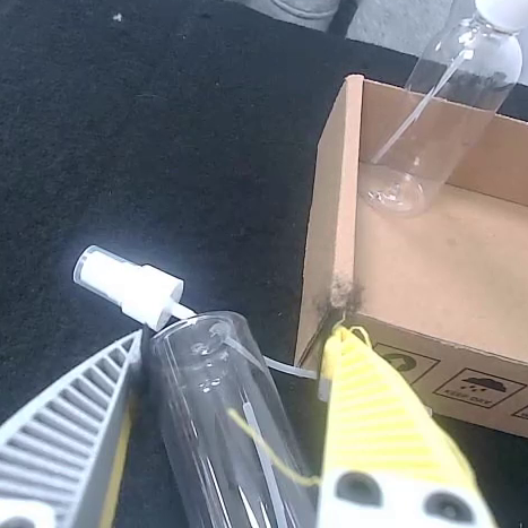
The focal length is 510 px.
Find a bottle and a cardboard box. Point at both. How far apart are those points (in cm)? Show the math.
Bottle: at (469, 65), depth: about 22.9 cm
Cardboard box: at (467, 284), depth: about 26.5 cm
Difference across the image: about 10.1 cm
Depth difference = 26.5 - 22.9 = 3.6 cm
Total distance = sqrt(difference across the image^2 + depth difference^2) = sqrt(10.1^2 + 3.6^2) = 10.7 cm
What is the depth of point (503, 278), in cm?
27.1
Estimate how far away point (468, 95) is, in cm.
23.6
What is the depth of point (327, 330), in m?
0.19
